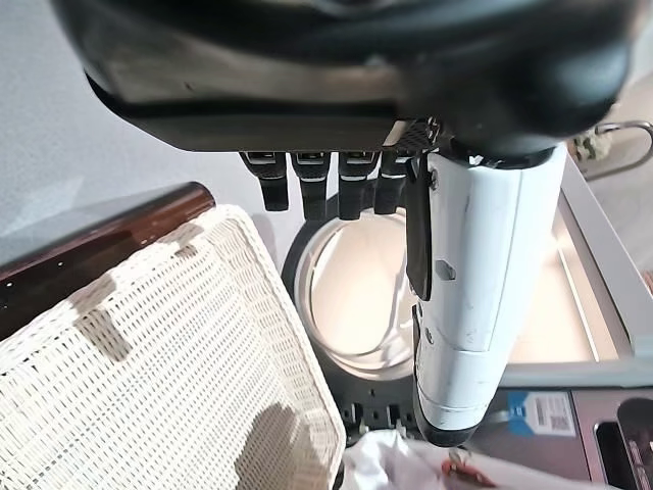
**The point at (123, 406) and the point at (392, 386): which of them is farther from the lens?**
The point at (392, 386)

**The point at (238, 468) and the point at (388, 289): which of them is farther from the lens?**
The point at (388, 289)

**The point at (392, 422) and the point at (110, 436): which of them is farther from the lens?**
The point at (392, 422)

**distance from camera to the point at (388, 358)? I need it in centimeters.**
45.2 centimeters

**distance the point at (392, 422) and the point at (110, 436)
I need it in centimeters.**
33.1 centimeters

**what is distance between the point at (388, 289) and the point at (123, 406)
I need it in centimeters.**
32.2 centimeters

